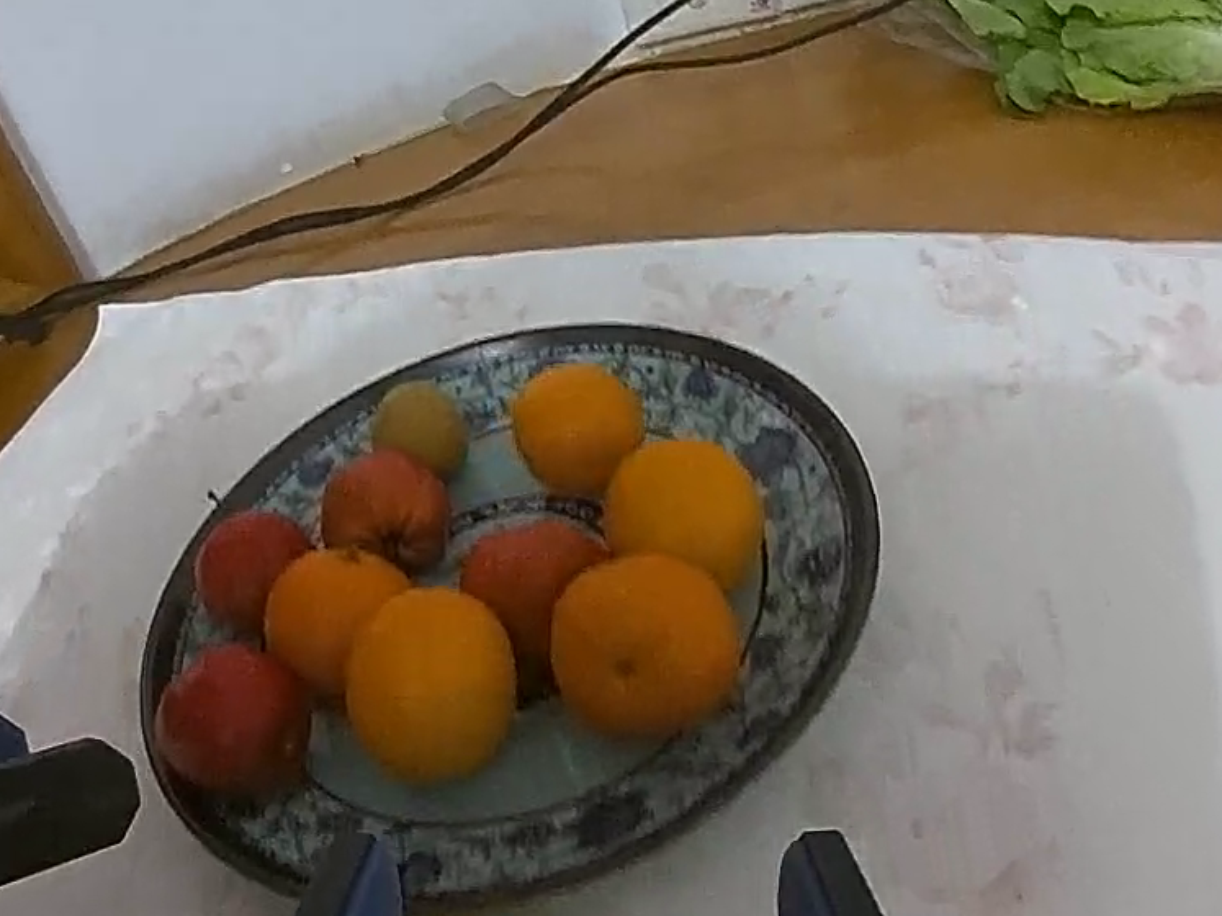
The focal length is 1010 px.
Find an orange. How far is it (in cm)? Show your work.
Location: (432, 676)
Endpoints: (431, 588), (431, 782)
Apparent span = 782 - 588 = 194 px
Physical span ≈ 3.7 cm
Distance from the camera = focal length · physical span / apparent span = 1010 · 3.7 / 194 = 19.3 cm
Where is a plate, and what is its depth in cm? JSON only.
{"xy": [570, 802], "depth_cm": 19.5}
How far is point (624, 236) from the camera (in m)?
0.364
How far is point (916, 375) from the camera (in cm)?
26.0
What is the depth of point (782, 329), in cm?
28.9
